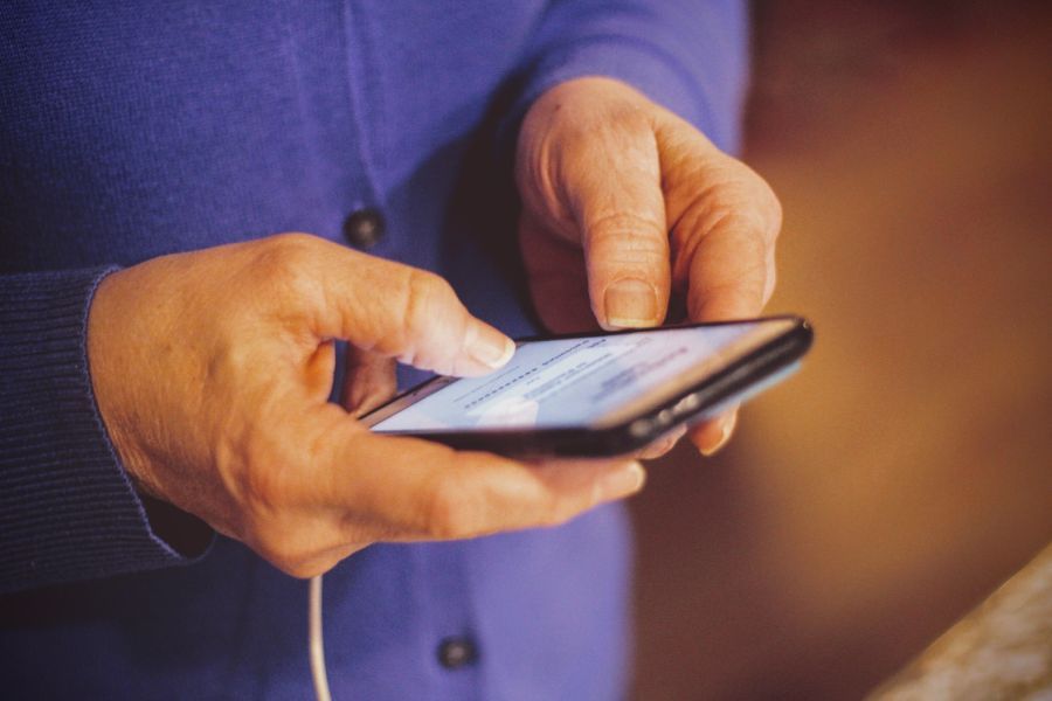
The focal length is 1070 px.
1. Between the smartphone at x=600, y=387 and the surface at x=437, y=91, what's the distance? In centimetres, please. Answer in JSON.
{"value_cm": 19.1}
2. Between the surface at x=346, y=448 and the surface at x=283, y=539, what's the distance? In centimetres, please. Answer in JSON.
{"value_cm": 4.0}
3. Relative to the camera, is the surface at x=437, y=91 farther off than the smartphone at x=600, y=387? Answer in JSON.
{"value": true}
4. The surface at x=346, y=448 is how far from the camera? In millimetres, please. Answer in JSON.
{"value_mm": 291}
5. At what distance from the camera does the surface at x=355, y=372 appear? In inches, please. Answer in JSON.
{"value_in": 15.4}
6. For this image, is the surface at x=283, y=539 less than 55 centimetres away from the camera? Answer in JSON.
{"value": true}
